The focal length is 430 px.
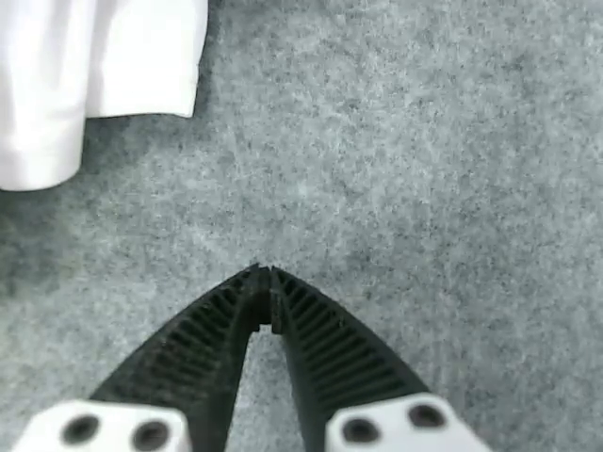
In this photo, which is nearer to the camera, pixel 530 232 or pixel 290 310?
pixel 290 310

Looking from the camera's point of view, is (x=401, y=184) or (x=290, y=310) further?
(x=401, y=184)

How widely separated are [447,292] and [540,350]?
0.042 meters

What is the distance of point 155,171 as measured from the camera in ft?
0.490

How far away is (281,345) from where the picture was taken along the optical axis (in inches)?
5.88

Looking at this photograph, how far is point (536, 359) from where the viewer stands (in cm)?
15.9

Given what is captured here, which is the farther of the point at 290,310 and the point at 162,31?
the point at 162,31

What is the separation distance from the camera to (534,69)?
0.164m

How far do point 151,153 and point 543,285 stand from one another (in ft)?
0.497

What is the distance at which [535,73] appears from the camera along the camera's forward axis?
0.164 metres

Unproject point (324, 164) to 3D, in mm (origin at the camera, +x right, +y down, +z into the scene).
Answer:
(10, -20, 155)

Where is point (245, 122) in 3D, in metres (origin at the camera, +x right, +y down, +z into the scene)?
(-0.018, -0.034, 0.153)

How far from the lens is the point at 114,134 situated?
0.488 ft

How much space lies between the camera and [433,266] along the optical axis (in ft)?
0.515

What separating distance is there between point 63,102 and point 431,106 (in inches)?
5.01

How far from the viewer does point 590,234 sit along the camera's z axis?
0.164 m

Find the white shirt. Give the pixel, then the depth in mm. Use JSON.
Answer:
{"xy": [94, 67], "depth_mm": 147}

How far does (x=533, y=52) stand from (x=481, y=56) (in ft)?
0.070
